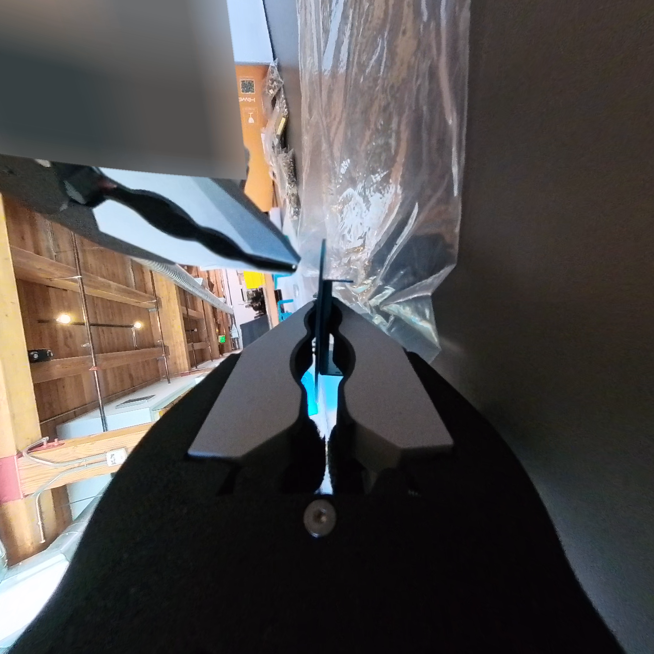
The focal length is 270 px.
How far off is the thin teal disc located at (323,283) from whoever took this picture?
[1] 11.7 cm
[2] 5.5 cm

1

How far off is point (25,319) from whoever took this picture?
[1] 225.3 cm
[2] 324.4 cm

2

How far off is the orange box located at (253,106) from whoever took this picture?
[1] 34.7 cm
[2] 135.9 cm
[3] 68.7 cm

1

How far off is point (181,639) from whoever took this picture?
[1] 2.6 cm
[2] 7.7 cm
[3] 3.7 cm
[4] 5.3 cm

3

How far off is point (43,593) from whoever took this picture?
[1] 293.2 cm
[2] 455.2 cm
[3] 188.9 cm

3

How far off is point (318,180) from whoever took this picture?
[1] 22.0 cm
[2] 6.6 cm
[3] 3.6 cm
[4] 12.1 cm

1

